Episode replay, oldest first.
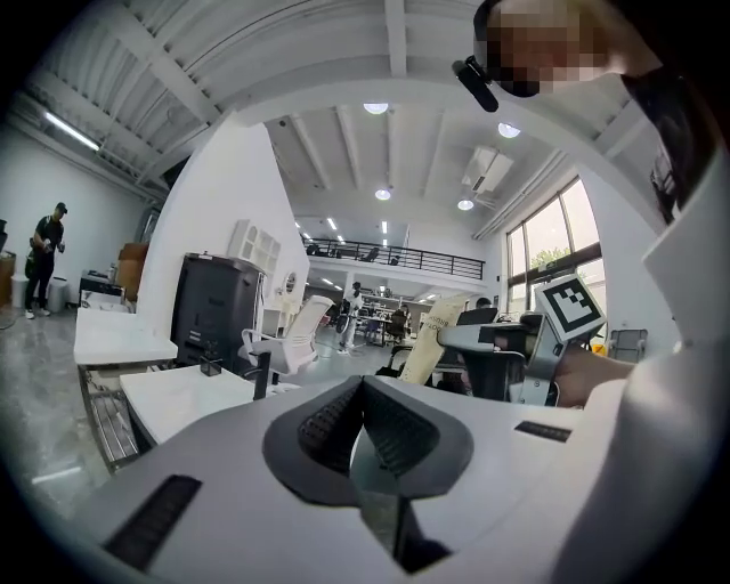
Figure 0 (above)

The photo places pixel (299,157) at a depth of 5.15 meters.
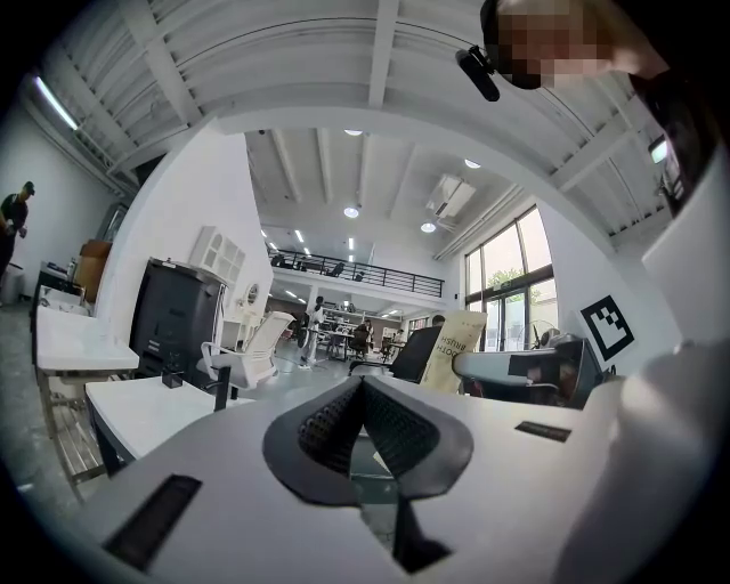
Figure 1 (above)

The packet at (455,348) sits 0.17 meters from the camera.
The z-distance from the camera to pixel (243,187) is 2.53 meters.
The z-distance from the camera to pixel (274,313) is 1.00 meters.
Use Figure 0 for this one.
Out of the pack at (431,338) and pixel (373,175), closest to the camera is the pack at (431,338).
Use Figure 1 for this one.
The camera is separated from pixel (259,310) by 4.01 meters.
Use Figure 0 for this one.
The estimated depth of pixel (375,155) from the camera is 4.99 meters.
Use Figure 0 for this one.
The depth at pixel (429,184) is 5.32 meters.
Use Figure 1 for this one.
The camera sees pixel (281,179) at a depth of 5.57 meters.
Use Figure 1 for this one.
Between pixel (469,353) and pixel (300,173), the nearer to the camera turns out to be pixel (469,353).
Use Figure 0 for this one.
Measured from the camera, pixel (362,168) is 5.61 meters away.
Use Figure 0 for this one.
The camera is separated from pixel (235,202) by 2.02 meters.
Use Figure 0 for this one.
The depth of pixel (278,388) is 1.15 meters.
